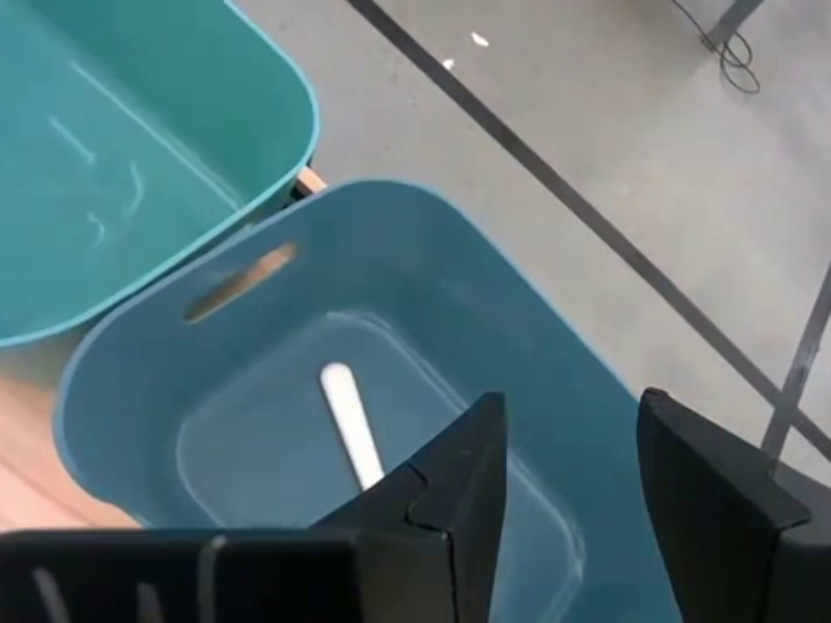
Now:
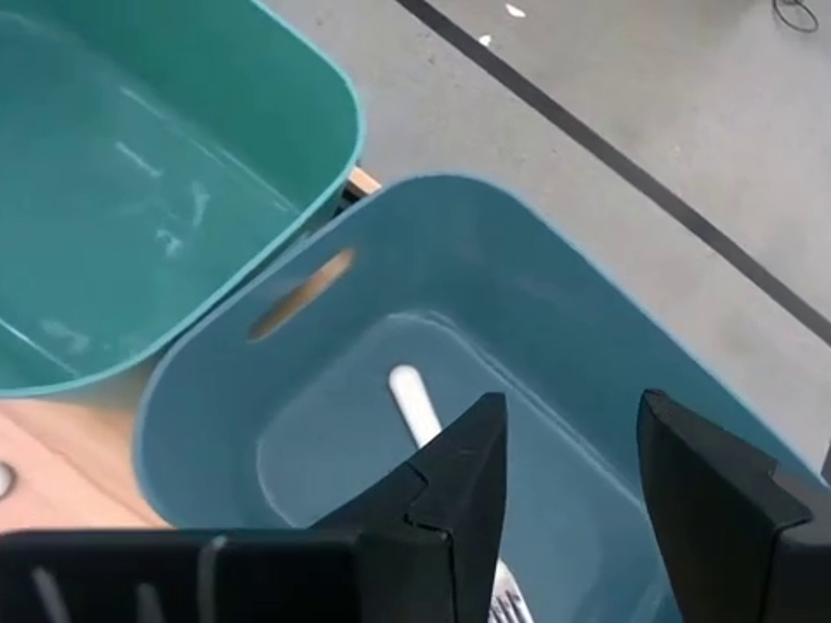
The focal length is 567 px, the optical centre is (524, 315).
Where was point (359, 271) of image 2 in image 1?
[300, 267]
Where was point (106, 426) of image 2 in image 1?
[16, 397]
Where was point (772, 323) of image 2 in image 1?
[700, 361]
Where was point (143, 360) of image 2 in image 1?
[70, 329]
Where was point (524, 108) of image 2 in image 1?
[480, 132]
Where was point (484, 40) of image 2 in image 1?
[447, 64]
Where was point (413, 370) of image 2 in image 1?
[346, 369]
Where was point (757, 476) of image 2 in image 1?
on the gripper
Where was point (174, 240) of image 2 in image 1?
[105, 220]
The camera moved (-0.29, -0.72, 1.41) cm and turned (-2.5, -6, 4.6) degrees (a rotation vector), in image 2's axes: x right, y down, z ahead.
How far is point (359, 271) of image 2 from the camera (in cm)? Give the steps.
Match in image 1: (300, 267)
Lens distortion: small
Corrected for the turn = (300, 267) rotated by (2.5, 6, -4.6) degrees = (361, 259)
Shift in y = 259 - 271 = -12 px
Pixels from centre = 259 - 315 = -56 px
Depth = (focal length * move down - pixels from centre * move ahead) / shift = (567 * (-0.72) - (-56) * 1.41) / (-12) = (-408.24 - (-78.96)) / (-12) = -329.28 / (-12) = 27.4 cm
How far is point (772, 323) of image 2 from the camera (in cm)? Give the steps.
Match in image 1: (700, 361)
Lens distortion: small
Corrected for the turn = (700, 361) rotated by (2.5, 6, -4.6) degrees = (769, 320)
Shift in x = 769 - 772 = -3 px, too small to triangulate
Depth: about 158.0 cm
